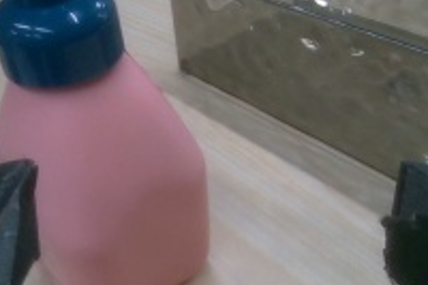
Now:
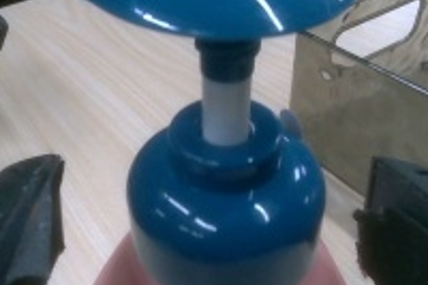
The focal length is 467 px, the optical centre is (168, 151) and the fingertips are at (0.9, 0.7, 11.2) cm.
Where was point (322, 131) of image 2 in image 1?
[214, 60]
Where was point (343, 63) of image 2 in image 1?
out of view
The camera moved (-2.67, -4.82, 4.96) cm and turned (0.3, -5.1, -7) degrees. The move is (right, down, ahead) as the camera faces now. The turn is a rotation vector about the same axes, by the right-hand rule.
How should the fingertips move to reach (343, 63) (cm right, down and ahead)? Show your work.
Match in image 1: out of view, so can't triangulate
Estimated depth ≈ 21.6 cm
Right of the camera = (x - centre x) × depth / focal length = (343 - 168) × 21.6 / 467 = 8.1 cm
Down from the camera = (y - centre y) × depth / focal length = (63 - 151) × 21.6 / 467 = -4.1 cm
Offset = (right, down, depth) - fingertips = (8.1, -4.1, 21.6) - (0.9, 0.7, 11.2) = (7.2, -4.8, 10.4) cm
Between the fingers? no
